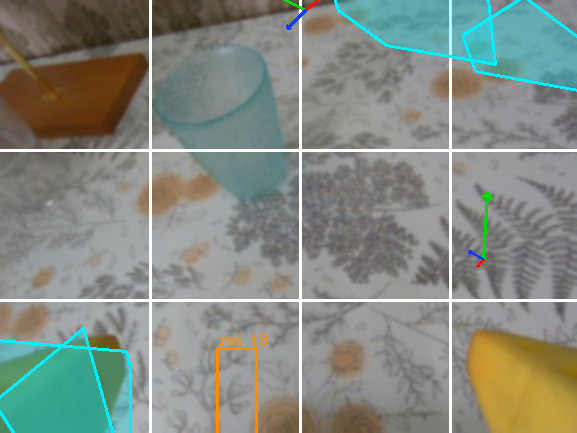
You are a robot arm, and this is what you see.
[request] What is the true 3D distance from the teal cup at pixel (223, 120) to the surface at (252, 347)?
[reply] ~14.4 cm
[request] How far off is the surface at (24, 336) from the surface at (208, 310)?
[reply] I get 15.3 cm.
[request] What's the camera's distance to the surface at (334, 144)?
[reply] About 30.5 cm from the camera.
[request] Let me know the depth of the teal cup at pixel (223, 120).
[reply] The camera is 20.3 cm from the teal cup at pixel (223, 120).
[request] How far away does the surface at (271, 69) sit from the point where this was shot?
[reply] Close to 38.1 cm.
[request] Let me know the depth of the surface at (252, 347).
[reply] Its depth is about 22.9 cm.
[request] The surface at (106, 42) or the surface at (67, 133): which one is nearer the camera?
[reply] The surface at (67, 133), by the look of it.
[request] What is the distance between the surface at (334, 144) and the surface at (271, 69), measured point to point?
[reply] 13.7 cm or so.
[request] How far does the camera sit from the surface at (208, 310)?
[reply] Estimated at 25.0 cm.
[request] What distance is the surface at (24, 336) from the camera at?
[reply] Its depth is about 27.1 cm.
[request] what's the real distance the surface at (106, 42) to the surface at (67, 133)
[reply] That's roughly 20.0 cm.
